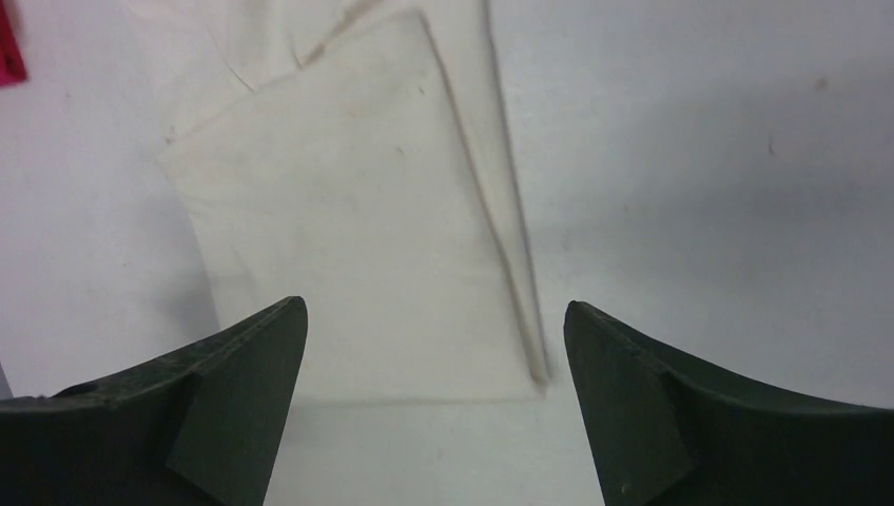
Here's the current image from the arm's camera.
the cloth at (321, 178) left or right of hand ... Left
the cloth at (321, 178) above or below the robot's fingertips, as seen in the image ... Above
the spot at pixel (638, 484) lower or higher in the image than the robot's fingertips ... Lower
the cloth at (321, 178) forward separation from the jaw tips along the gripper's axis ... 13.9 centimeters
